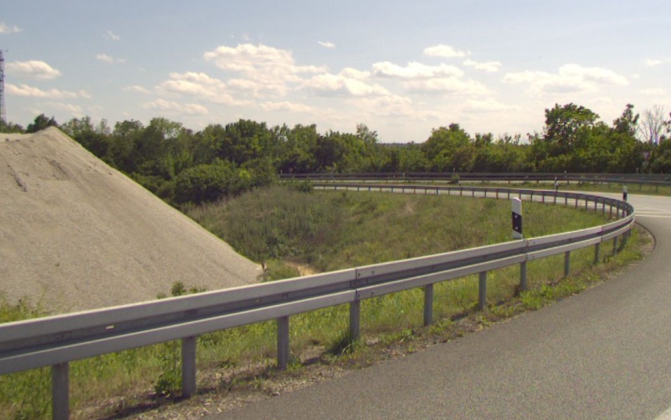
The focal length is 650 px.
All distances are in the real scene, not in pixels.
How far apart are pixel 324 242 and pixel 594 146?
40.5 m

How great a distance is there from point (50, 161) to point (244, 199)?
26.7 m

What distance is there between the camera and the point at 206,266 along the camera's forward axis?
35.4 metres

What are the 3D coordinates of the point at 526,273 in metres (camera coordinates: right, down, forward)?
(3.24, 1.02, 11.28)

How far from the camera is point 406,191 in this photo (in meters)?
63.8

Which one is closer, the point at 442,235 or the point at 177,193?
the point at 442,235

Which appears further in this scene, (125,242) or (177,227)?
(177,227)

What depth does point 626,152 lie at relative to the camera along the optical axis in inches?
2733

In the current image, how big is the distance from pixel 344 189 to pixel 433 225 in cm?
2920

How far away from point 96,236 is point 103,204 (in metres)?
3.48

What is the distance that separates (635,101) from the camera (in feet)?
246

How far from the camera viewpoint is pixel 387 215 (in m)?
52.8

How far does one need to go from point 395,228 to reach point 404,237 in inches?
159

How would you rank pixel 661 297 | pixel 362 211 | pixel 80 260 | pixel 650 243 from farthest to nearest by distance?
pixel 362 211
pixel 80 260
pixel 650 243
pixel 661 297

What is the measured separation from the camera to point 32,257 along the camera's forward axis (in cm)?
2786

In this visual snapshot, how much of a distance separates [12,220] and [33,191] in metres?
2.70

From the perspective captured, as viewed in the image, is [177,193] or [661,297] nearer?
[661,297]

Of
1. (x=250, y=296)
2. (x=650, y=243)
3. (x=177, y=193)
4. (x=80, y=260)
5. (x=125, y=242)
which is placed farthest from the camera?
(x=177, y=193)

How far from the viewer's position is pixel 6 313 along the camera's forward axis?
2499 cm

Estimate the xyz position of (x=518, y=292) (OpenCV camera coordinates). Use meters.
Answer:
(2.61, 1.12, 9.52)

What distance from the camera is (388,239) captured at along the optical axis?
151 feet

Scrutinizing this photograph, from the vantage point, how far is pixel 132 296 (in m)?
29.2

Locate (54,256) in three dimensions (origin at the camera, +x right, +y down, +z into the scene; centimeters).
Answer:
(-1271, 202, 2862)
